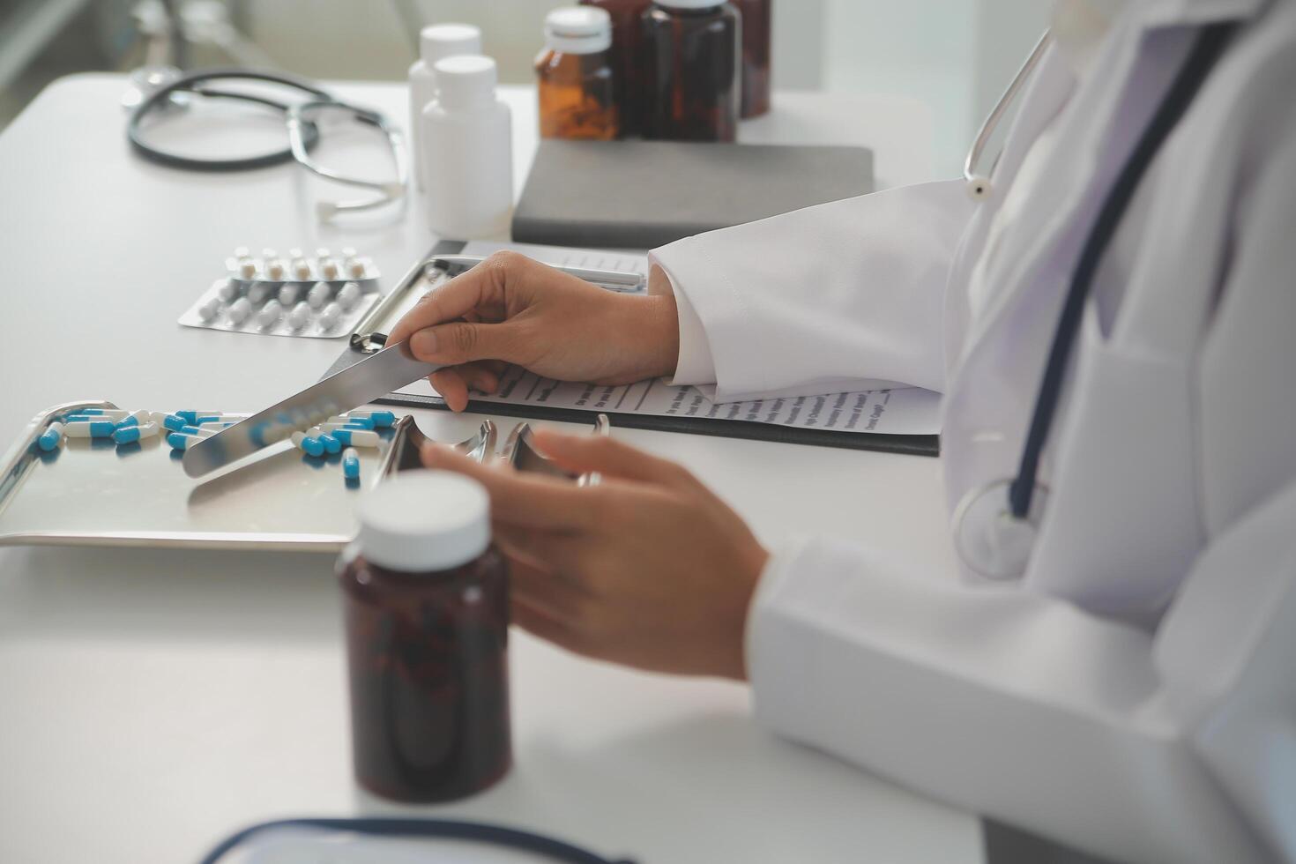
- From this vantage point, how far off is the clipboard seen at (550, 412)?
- 95.1 cm.
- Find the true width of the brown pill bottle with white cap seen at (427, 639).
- 5.6 cm.
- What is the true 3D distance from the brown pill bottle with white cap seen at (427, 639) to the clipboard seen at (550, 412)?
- 28.8 cm.
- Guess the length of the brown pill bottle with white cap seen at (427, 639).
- 11.6 cm.
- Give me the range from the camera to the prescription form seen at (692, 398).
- 97.3 cm.
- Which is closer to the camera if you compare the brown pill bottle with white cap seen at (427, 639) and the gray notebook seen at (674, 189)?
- The brown pill bottle with white cap.
